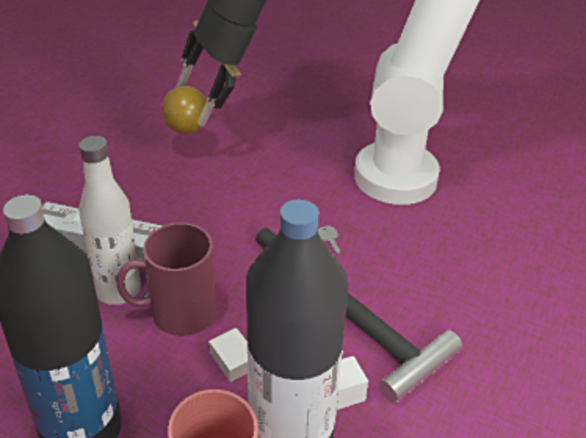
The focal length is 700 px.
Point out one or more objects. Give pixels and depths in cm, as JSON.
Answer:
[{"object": "block", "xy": [231, 354], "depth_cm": 81.5}, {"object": "bottle", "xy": [55, 337], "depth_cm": 60.1}]

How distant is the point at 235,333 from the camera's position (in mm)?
837

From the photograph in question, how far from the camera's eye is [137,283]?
2.941ft

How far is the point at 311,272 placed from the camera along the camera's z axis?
573 mm

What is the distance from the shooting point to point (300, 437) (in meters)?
0.690

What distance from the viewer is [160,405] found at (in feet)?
2.577

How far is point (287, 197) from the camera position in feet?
3.481

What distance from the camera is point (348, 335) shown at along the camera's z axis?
870 millimetres

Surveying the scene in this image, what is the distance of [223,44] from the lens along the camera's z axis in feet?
3.155
